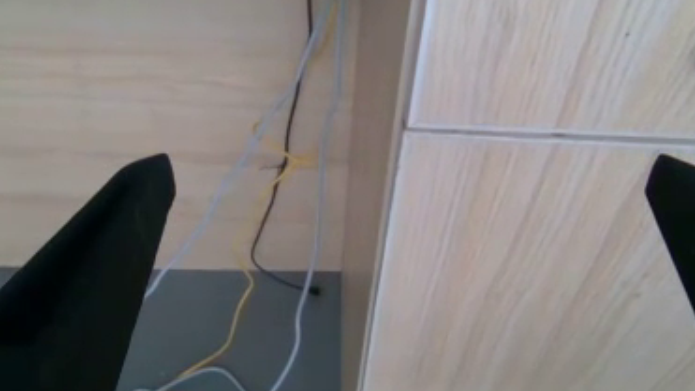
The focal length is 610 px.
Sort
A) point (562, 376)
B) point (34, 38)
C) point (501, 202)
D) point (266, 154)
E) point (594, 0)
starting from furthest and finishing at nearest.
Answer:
point (266, 154)
point (34, 38)
point (562, 376)
point (501, 202)
point (594, 0)

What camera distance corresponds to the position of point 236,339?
1.148 meters

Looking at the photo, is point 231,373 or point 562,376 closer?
point 562,376

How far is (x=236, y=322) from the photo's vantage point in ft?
3.828

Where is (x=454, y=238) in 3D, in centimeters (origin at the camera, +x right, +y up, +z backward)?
(7.6, -3.1, -43.2)

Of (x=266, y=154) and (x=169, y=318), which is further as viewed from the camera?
(x=169, y=318)

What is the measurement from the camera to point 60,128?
3.273 feet

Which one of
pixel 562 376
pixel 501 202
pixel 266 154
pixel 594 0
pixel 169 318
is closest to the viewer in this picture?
pixel 594 0

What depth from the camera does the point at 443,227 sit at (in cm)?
42.3

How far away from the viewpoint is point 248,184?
3.526 feet

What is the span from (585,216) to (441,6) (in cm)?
18.8

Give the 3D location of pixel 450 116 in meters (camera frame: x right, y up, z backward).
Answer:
(0.060, 0.044, -0.355)

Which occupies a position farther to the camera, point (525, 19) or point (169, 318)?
point (169, 318)

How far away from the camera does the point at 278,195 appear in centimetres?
109.2

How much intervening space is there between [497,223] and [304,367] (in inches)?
30.54

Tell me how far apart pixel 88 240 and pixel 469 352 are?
1.592 feet

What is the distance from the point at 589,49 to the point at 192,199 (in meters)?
0.886

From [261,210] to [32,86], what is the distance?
16.07 inches

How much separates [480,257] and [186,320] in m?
0.846

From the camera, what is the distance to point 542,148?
370mm

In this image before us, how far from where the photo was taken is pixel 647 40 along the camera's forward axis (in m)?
0.315

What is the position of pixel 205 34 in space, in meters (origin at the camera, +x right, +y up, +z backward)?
(-0.193, 0.220, -0.868)

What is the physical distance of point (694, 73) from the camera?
328 mm
